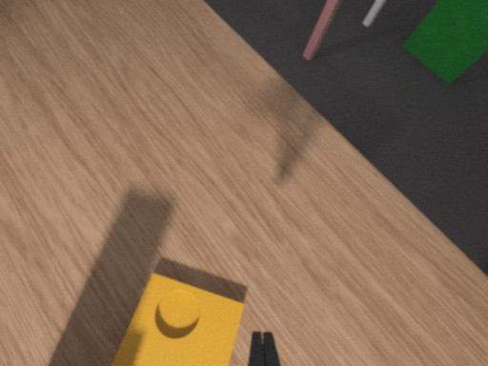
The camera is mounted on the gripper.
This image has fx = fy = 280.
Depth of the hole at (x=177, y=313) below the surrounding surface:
0.6 centimetres
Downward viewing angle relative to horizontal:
60 degrees
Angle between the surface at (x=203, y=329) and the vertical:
90 degrees
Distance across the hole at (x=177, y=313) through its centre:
3.4 centimetres
